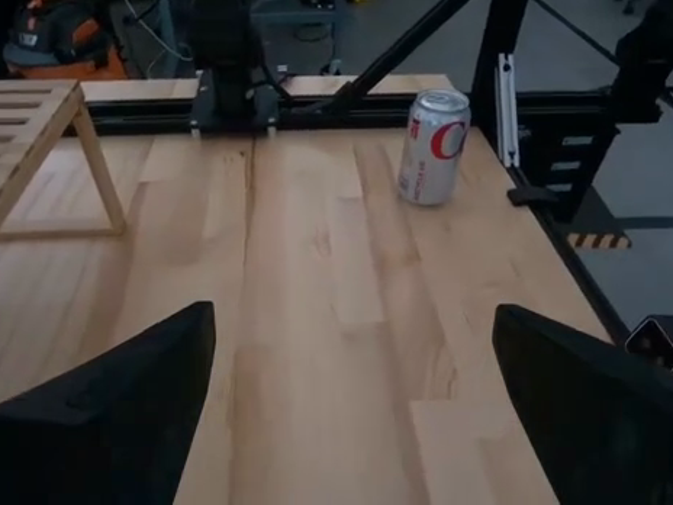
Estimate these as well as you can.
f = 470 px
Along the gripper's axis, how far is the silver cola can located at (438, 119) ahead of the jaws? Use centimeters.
About 40.3 cm.
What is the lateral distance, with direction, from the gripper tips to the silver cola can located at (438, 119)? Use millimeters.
Right: 107 mm.
